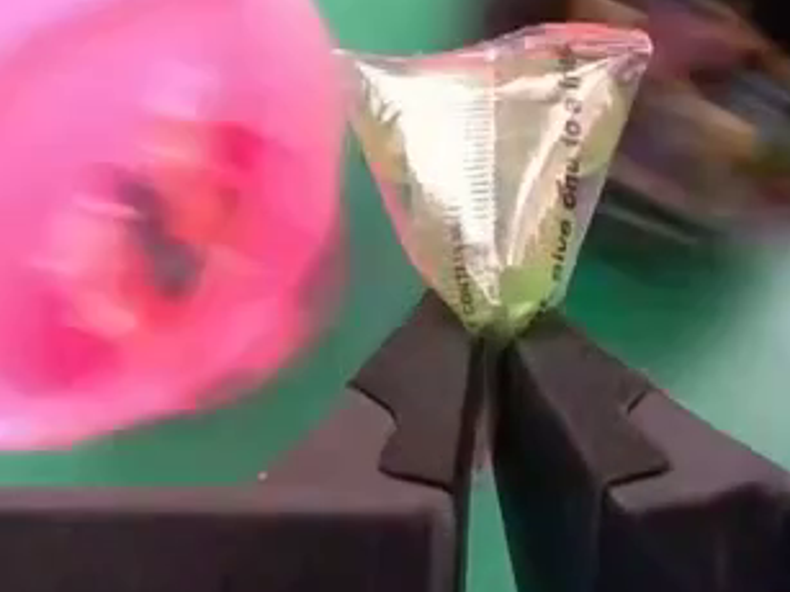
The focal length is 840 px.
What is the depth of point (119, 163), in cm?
30.5
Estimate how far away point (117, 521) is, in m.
0.034
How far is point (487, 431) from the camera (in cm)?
9.0
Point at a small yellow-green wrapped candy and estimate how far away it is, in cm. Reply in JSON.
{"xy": [503, 168], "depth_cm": 9.2}
